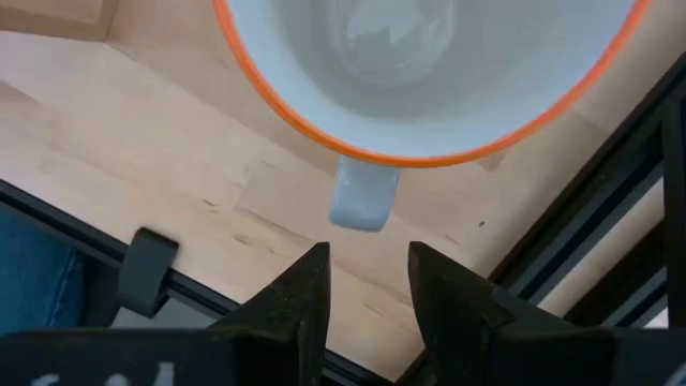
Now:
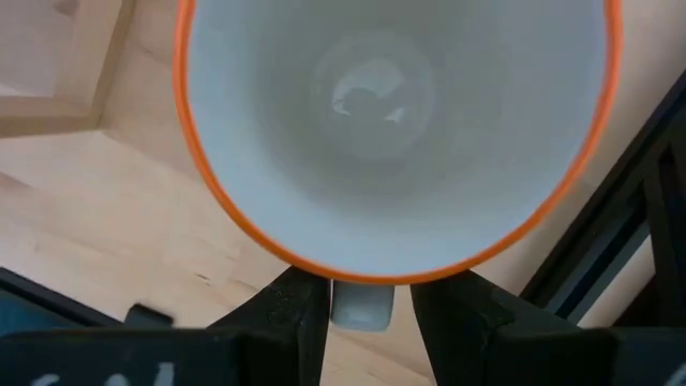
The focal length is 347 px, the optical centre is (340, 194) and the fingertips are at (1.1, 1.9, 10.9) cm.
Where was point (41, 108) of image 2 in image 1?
[47, 6]
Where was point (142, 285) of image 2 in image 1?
[147, 209]
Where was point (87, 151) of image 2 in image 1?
[94, 64]
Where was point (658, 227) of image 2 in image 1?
[672, 170]
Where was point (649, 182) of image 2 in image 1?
[666, 125]
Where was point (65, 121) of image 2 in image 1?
[73, 25]
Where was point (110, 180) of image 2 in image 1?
[119, 97]
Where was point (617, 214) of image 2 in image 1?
[624, 165]
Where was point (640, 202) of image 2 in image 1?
[655, 145]
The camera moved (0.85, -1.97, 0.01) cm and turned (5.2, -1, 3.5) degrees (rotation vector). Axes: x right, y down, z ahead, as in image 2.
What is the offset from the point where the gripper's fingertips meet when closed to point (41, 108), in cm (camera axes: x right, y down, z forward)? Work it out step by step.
Match in image 1: (47, 6)
Lens distortion: small
With the camera's turn undone = (47, 6) rotated by (-5.2, 1, -3.5) degrees = (59, 64)
Shift in y = 64 - 108 = -44 px
Pixels from centre = 64 - 194 = -130 px
Depth = (focal length * move down - pixels from centre * move ahead) / shift = (347 * (-1.97) - (-130) * 0.01) / (-44) = (-683.59 - (-1.3)) / (-44) = -682.29 / (-44) = 15.5 cm
Right of the camera: about -13.6 cm
Down from the camera: about -3.9 cm
Offset = (right, down, depth) - fingertips = (-13.6, -3.9, 15.5) - (1.1, 1.9, 10.9) = (-14.7, -5.8, 4.6) cm
Between the fingers? no
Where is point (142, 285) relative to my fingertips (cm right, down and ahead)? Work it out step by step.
Match in image 1: (147, 209)
Lens distortion: small
With the camera's turn undone = (147, 209) rotated by (-5.2, 1, -3.5) degrees = (155, 252)
Shift in y = 252 - 285 = -33 px
Pixels from centre = 252 - 194 = 58 px
Depth = (focal length * move down - pixels from centre * move ahead) / shift = (347 * (-1.97) - 58 * 0.01) / (-33) = (-683.59 - 0.58) / (-33) = -684.17 / (-33) = 20.7 cm
Right of the camera = (x - centre x) * depth / focal length = (142 - 340) * 20.7 / 347 = -11.8 cm
Down from the camera = (y - centre y) * depth / focal length = (285 - 194) * 20.7 / 347 = 5.4 cm
Offset = (right, down, depth) - fingertips = (-11.8, 5.4, 20.7) - (1.1, 1.9, 10.9) = (-12.9, 3.5, 9.8) cm
Between the fingers? no
